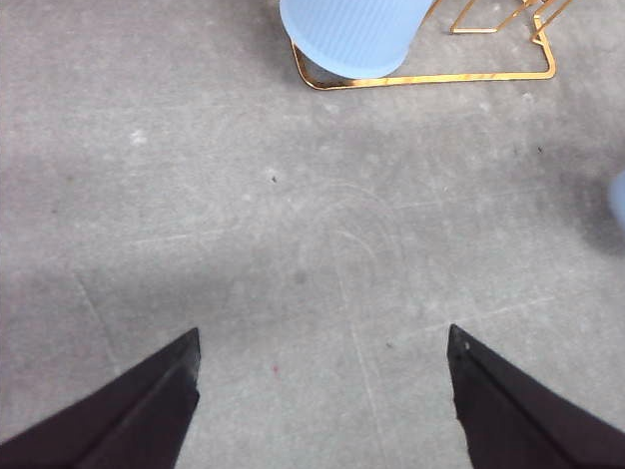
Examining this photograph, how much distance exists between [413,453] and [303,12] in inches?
10.02

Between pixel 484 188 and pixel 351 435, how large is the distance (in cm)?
19.5

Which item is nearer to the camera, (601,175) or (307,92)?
(307,92)

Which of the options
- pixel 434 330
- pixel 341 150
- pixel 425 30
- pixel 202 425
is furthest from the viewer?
pixel 425 30

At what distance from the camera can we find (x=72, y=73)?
10.56 inches

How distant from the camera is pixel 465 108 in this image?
34.7 cm

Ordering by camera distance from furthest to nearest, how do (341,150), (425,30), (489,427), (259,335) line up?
(425,30), (341,150), (259,335), (489,427)

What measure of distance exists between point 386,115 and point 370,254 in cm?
10.7

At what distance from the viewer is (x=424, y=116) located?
0.334 m

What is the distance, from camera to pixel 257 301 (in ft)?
0.842

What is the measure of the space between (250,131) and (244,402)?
162 millimetres

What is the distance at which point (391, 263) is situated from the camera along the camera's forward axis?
288mm

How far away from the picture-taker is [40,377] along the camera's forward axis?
0.217 metres

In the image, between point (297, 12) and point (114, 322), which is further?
point (297, 12)

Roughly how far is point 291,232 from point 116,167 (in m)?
0.105

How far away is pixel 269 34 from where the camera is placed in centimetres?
31.7

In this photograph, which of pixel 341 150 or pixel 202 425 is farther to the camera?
pixel 341 150

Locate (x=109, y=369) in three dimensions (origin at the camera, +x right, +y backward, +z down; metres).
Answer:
(-0.099, -0.226, 0.066)

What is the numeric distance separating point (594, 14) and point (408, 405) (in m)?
0.418

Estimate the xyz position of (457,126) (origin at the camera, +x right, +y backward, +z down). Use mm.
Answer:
(110, -340, -82)

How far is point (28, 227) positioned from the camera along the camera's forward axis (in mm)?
236

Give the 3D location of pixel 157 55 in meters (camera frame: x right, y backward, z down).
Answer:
(-0.097, -0.287, -0.112)

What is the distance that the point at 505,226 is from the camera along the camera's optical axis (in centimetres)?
32.3
